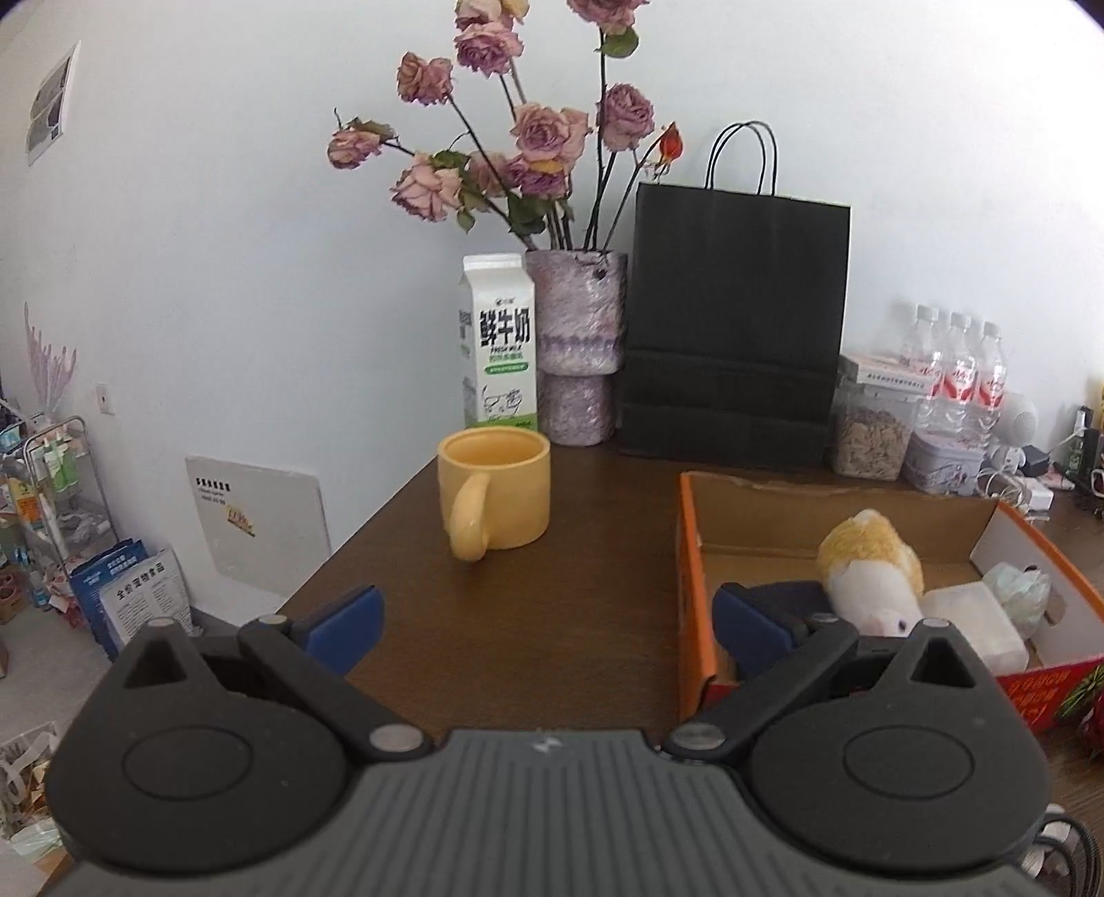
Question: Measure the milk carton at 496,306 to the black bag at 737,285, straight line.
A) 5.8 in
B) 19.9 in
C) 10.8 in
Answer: C

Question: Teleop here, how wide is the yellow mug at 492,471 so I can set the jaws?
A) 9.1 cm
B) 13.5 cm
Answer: A

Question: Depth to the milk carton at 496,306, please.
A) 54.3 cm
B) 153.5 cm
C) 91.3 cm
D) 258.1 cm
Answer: A

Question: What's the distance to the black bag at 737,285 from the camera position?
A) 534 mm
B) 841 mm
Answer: A

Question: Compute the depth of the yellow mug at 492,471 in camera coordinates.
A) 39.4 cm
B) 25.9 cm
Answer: A

